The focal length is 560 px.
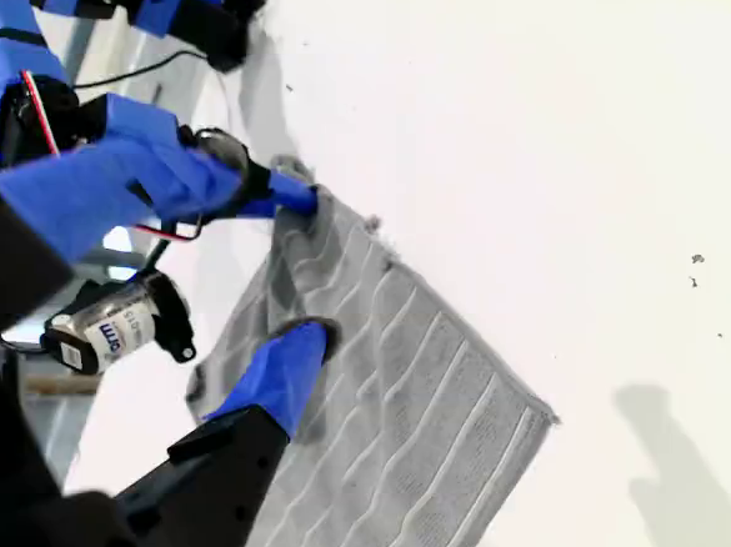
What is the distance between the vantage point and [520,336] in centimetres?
26.4

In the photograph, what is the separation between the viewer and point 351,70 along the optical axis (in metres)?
0.435

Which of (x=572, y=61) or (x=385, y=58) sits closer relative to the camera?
(x=572, y=61)

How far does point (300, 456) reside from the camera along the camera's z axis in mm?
385

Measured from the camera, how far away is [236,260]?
55.2 cm

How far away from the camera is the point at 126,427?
76.1 cm

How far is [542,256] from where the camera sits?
262 millimetres

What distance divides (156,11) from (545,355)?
494 millimetres

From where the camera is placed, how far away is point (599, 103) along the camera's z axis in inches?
10.00

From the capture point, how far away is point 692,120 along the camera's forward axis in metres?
0.219

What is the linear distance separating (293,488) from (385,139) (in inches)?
9.61

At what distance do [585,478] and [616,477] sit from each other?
0.013m

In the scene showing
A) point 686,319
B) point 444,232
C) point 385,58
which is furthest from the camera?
point 385,58

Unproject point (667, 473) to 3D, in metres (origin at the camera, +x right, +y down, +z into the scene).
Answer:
(0.108, 0.072, 0.204)

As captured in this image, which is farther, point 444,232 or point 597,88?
point 444,232

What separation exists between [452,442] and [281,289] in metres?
0.217

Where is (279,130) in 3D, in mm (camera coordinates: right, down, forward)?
(-80, -133, 522)

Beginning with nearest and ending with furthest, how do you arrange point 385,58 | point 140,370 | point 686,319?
point 686,319 < point 385,58 < point 140,370

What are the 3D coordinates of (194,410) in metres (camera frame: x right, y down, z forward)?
(-0.172, 0.138, 0.569)

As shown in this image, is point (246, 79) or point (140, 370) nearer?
point (246, 79)

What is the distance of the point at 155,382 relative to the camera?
69.9cm

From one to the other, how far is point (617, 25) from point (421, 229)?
0.461 feet

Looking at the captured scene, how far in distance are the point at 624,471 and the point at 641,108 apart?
14.6 centimetres
